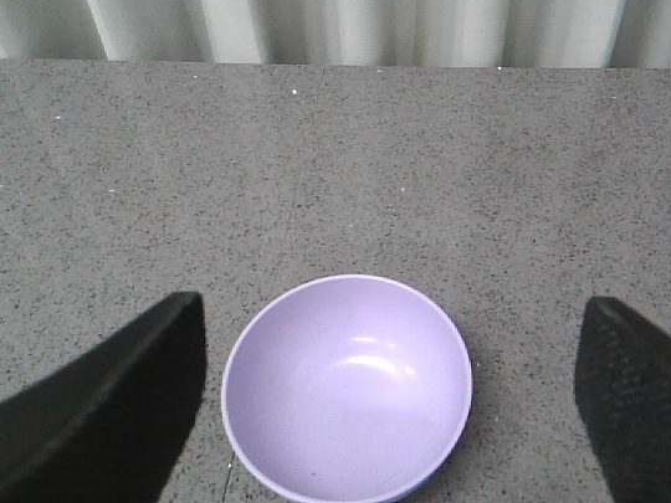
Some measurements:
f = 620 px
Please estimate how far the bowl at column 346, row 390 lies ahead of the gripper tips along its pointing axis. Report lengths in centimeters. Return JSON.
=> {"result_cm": 20.7}
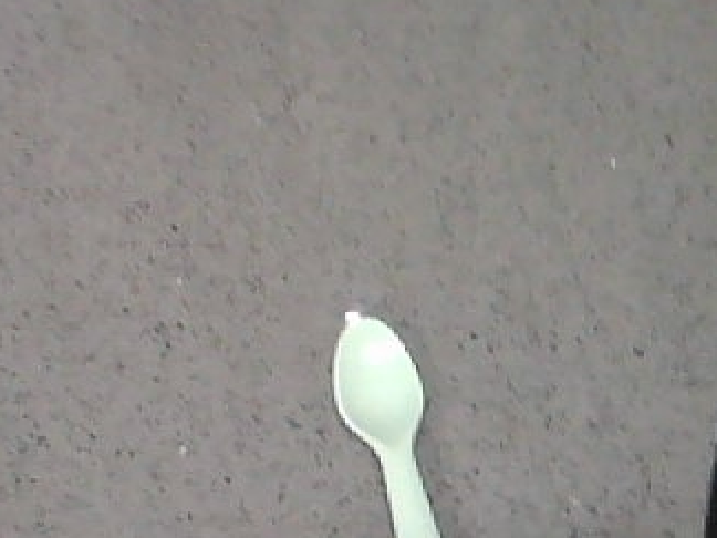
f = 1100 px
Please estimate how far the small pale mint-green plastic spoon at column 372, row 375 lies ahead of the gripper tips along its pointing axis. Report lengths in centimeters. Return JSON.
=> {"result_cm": 26.5}
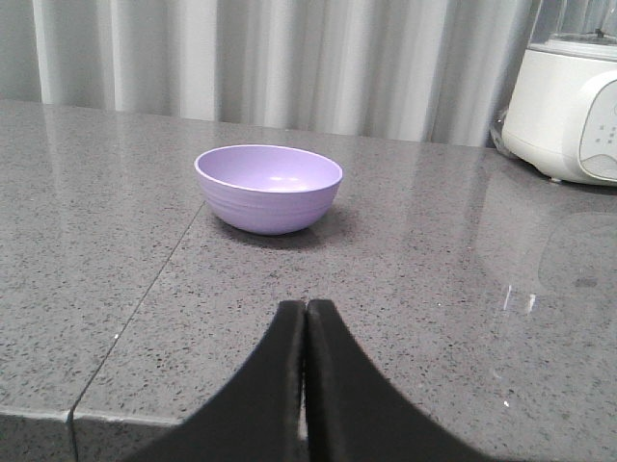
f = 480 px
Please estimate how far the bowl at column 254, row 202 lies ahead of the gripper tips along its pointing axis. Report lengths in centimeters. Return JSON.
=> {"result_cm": 26.2}
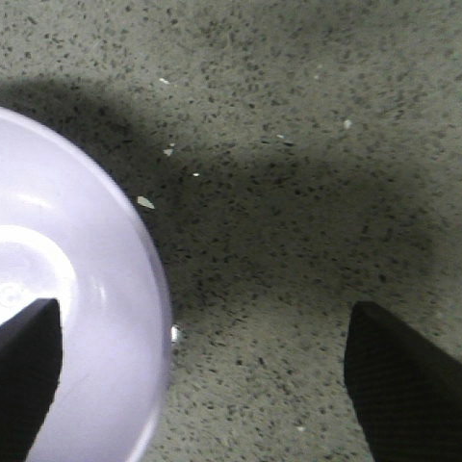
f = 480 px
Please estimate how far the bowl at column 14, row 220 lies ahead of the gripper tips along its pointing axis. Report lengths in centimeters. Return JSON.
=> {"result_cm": 6.4}
